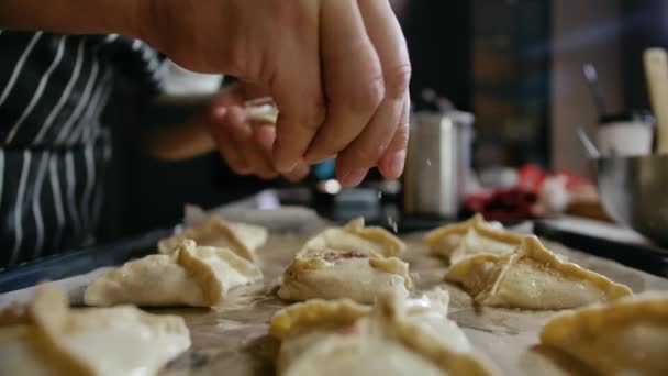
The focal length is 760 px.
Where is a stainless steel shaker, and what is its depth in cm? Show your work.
Position in the image: (437, 163)
Edges: (429, 213), (447, 111)
Span in pixels = √((447 - 429)² + (213 - 111)²) = 104 px
Physical span ≈ 10.9 cm
Depth = focal length · physical span / span in pixels = 760 · 10.9 / 104 = 79.7 cm
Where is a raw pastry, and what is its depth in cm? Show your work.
Position in the image: (533, 280)
Edges: (447, 272), (630, 291)
Span in pixels = √((630 - 447)² + (291 - 272)²) = 184 px
Physical span ≈ 10.5 cm
Depth = focal length · physical span / span in pixels = 760 · 10.5 / 184 = 43.4 cm
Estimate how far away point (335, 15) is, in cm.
36.3
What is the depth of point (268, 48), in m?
0.37
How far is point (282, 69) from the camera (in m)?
0.37
